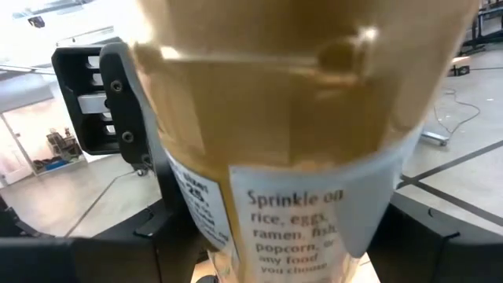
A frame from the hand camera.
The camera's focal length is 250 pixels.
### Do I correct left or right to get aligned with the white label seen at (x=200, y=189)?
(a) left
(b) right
(a)

